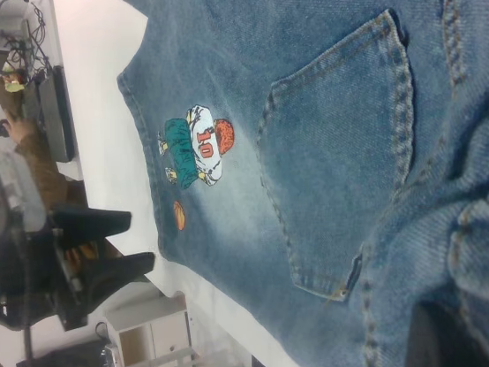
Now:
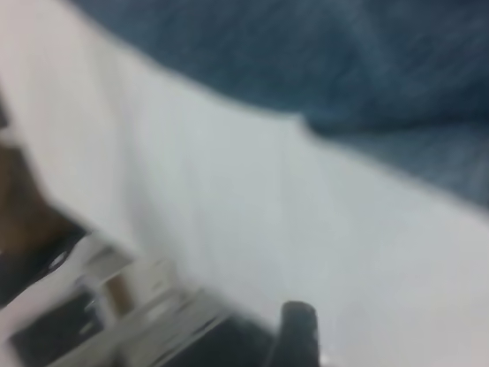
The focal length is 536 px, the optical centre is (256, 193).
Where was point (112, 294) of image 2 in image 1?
[125, 345]
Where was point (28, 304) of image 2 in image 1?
[43, 335]
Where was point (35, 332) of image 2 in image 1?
[42, 364]
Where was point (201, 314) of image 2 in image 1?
out of view
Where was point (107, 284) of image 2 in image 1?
[120, 335]
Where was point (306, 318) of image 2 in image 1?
on the gripper
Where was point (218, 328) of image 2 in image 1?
out of view
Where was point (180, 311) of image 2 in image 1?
out of view
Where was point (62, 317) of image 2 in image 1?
[71, 357]
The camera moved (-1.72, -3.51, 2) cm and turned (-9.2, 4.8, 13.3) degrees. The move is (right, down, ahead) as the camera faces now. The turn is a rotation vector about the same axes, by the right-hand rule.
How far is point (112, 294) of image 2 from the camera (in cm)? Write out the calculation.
In image 1: (125, 345)
Lens distortion: small
Corrected for the turn = (125, 345) rotated by (9.2, -4.8, -13.3) degrees = (111, 289)
Shift in y = 289 - 294 = -5 px, too small to triangulate
Depth by eye: about 347.9 cm
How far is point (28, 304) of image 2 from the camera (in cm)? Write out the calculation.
In image 1: (43, 335)
Lens distortion: small
Corrected for the turn = (43, 335) rotated by (9.2, -4.8, -13.3) degrees = (27, 300)
Shift in y = 300 - 304 = -4 px, too small to triangulate
Depth by eye: about 357.3 cm
